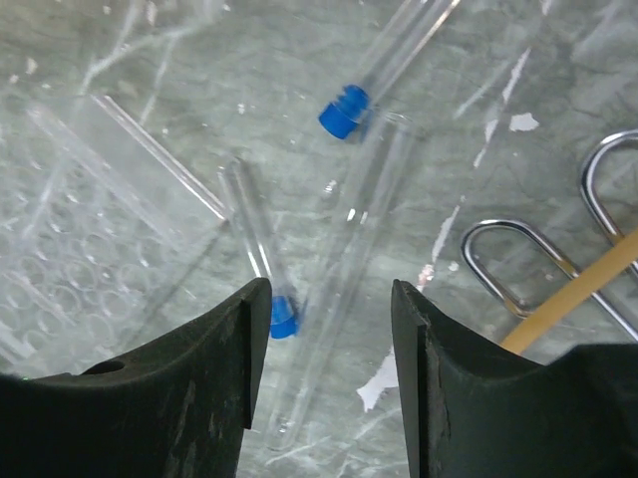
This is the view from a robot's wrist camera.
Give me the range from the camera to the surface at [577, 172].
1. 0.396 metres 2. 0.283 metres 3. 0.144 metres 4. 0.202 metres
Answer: 3. 0.144 metres
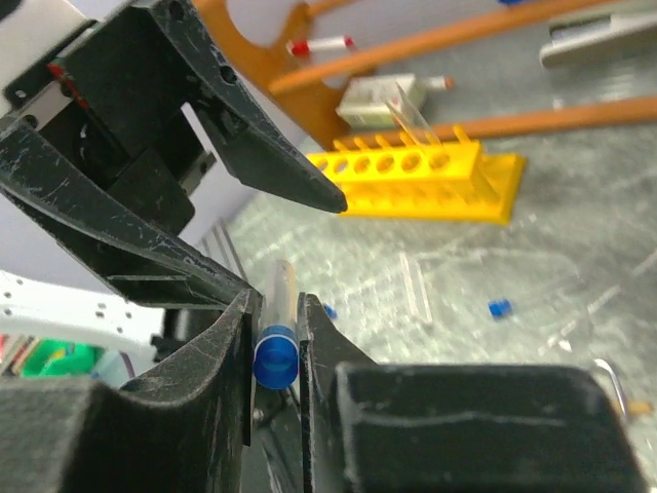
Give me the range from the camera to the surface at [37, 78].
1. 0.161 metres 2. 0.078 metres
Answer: 1. 0.161 metres
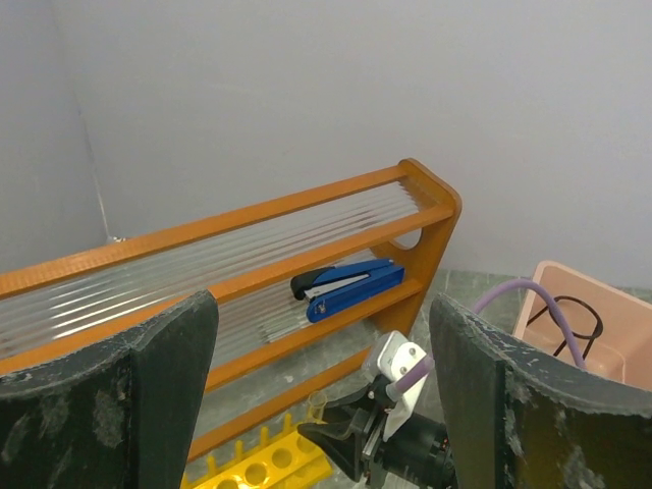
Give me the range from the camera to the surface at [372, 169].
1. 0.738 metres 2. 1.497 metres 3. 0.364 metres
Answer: 1. 0.738 metres
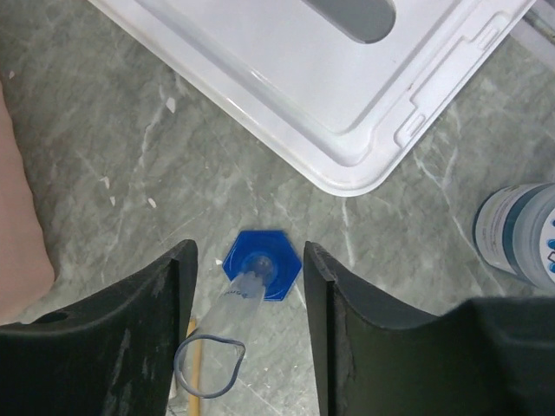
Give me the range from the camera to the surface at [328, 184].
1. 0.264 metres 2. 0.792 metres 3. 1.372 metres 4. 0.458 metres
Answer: 1. 0.264 metres
